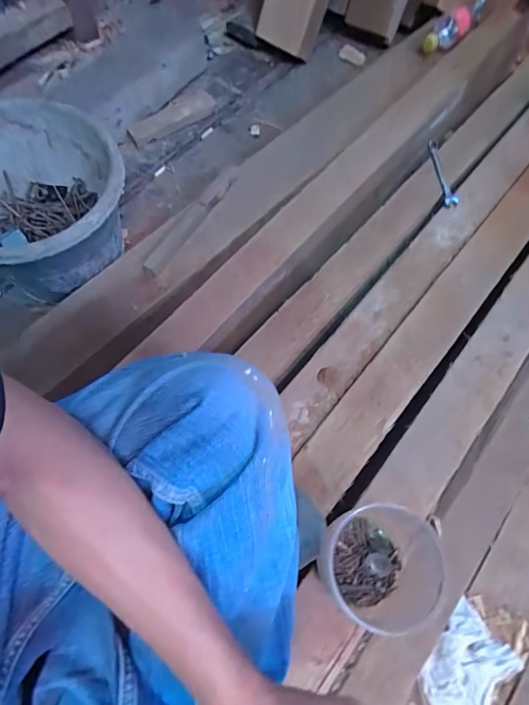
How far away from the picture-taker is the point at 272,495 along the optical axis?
308 mm

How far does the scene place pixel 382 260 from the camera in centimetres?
62.9

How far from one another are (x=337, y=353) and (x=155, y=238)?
369 mm

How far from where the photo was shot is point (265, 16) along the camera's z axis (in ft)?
2.938

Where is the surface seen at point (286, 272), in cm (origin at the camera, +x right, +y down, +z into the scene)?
(3.7, -12.7, 65.8)

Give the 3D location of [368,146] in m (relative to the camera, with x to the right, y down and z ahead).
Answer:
(0.186, -0.362, 0.732)

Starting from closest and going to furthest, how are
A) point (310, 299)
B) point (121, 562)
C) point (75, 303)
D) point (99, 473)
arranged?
point (121, 562), point (99, 473), point (310, 299), point (75, 303)

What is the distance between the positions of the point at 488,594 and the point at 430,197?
607 millimetres

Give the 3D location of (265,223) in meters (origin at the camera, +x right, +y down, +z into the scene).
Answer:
(0.004, -0.208, 0.675)

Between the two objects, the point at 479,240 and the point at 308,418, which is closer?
the point at 308,418

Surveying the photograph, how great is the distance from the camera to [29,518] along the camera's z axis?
263 mm

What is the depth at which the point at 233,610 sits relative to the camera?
11.84 inches

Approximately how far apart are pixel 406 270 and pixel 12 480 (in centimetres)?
56.1

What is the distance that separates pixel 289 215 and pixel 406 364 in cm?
29.9

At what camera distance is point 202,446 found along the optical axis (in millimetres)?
281

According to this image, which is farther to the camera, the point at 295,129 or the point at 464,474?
the point at 295,129

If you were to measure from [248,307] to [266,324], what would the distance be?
0.070 m

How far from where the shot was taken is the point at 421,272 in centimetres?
61.6

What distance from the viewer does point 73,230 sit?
581 millimetres

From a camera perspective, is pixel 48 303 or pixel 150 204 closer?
pixel 48 303

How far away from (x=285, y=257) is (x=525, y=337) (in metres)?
0.366

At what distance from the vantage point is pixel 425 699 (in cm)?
48.3

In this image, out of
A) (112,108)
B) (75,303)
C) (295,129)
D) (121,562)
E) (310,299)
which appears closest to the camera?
(121,562)
